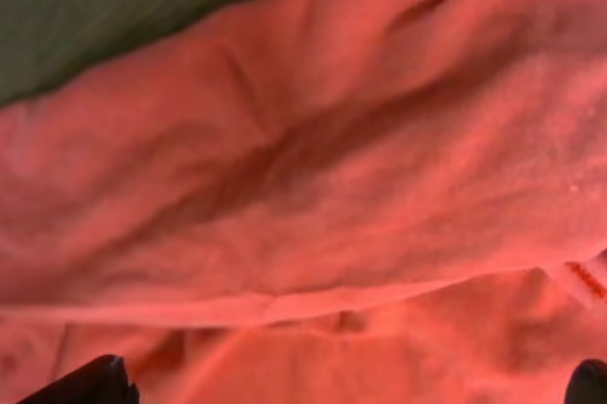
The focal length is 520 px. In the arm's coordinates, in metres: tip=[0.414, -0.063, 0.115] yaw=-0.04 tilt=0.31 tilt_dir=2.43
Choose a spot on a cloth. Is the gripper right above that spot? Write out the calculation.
Cloth: at (428, 186)
Spot straight below the gripper: (421, 216)
Gap right in the image ≈ 0.002 m
Gap up in the image ≈ 0.012 m
Image right, in the arm's axes = (cos(yaw), sin(yaw)) = (cos(-0.04), sin(-0.04)) = (0.999, -0.040)
Image up, in the arm's axes = (-sin(yaw), cos(yaw)) = (0.040, 0.999)
Move = gap right · image right + gap up · image up = 0.002 · (0.999, -0.040) + 0.012 · (0.040, 0.999) = (0.002, 0.012) m
New position = tip + move = (0.414, -0.063) + (0.002, 0.012) = (0.416, -0.051) m
Distance to move = √(0.002² + 0.012²) = 0.012 m
Lined up (within 0.02 m)? 0.012 < 0.02, so yes
